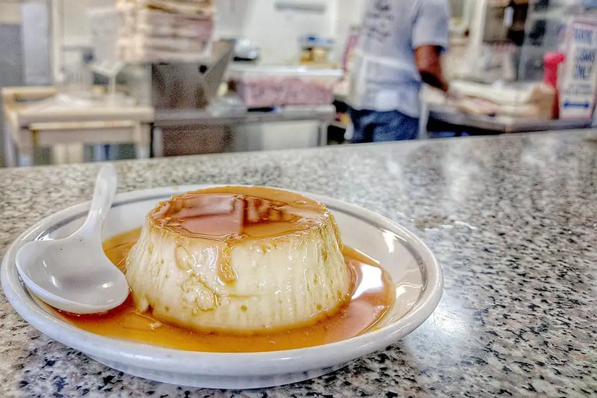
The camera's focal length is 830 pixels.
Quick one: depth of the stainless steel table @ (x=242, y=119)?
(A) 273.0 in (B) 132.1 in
(B) 132.1 in
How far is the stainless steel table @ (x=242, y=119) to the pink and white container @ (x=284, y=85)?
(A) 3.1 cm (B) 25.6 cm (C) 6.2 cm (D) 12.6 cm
(B) 25.6 cm
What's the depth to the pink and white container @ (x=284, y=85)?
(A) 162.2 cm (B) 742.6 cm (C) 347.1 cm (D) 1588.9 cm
(C) 347.1 cm
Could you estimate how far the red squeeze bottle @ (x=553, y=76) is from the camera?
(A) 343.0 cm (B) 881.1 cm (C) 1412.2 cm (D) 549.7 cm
(A) 343.0 cm
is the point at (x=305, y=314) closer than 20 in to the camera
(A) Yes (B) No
(B) No
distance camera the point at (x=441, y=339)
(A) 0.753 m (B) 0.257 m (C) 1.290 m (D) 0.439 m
(C) 1.290 m
